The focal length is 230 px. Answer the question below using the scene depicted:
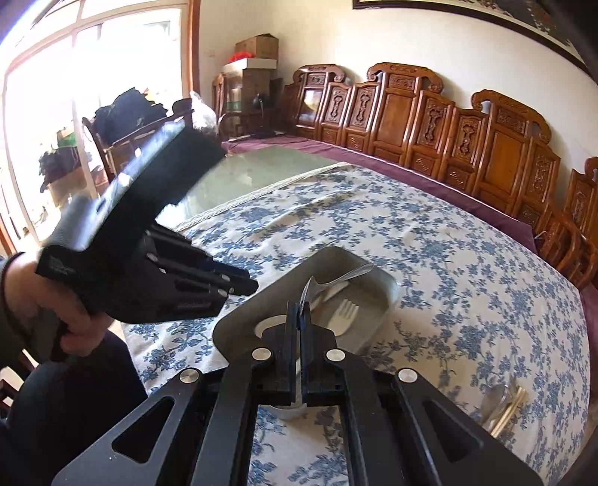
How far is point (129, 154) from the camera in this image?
1.115 metres

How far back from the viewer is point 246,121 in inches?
62.69

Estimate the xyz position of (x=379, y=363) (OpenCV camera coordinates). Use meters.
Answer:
(0.096, 0.130, 0.235)

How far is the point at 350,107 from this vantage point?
1.333 metres

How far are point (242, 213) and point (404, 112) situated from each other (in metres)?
1.231

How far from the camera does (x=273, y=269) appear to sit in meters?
0.357

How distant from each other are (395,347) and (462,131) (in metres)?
1.274

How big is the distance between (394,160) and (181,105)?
1.267 meters

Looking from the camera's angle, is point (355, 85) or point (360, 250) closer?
point (360, 250)

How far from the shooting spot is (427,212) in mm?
526

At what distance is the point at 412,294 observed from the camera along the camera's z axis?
31.8 centimetres

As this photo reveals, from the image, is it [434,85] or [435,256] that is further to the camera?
[434,85]

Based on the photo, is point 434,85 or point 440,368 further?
point 434,85

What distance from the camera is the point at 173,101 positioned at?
65.53 inches

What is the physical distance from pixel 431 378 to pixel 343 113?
163.0 cm

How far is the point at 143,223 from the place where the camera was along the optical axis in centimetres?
9.3

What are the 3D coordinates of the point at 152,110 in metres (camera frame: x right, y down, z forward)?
(-1.065, -1.040, 1.204)

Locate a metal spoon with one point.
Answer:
(336, 280)
